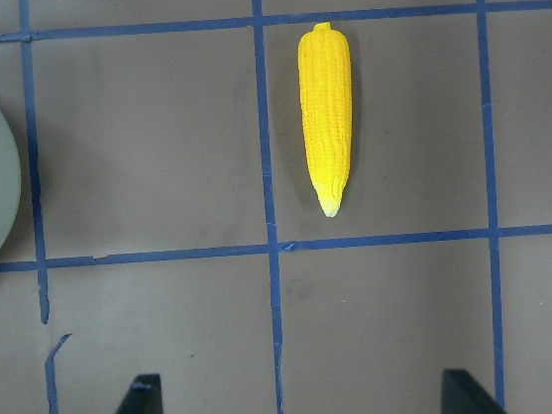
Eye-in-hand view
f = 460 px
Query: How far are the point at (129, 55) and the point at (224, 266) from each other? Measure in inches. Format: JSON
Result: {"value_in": 9.5}
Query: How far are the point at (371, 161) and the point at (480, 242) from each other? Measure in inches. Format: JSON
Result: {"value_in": 5.7}
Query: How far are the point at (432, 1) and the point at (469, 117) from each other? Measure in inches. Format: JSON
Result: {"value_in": 5.0}
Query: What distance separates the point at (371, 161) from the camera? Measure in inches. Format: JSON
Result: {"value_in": 19.3}
